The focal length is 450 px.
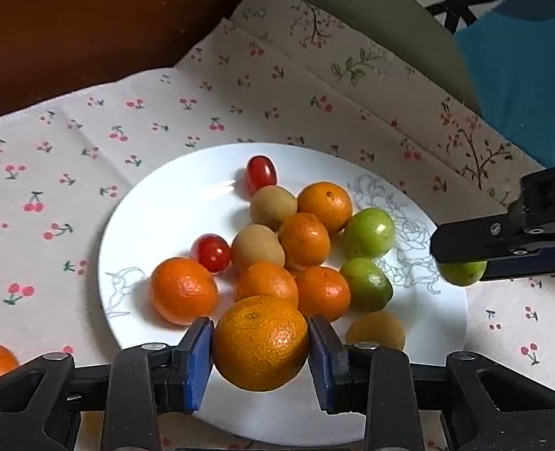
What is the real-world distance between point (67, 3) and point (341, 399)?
0.345 metres

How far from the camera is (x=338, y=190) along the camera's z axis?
0.266 metres

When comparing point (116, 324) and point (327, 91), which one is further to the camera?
point (327, 91)

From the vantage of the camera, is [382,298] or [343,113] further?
[343,113]

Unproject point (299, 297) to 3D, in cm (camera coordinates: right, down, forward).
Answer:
(1.1, 3.5, 21.6)

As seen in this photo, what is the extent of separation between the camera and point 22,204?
25.1 cm

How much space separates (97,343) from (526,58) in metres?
0.290

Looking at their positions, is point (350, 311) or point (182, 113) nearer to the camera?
point (350, 311)

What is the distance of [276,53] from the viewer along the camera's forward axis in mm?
358

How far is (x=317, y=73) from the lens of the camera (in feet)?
1.132

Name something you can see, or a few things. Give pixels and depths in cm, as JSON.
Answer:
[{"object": "dimpled round orange mandarin", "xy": [262, 342], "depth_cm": 13.2}]

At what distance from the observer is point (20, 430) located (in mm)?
62

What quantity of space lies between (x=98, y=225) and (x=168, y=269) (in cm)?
8.0

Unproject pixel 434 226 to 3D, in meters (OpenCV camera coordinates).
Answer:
(0.104, 0.001, 0.286)

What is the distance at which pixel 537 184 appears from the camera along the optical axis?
132mm

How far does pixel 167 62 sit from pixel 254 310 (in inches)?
13.03

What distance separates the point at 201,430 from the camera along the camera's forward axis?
182 mm

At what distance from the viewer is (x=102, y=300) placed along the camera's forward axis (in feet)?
0.665
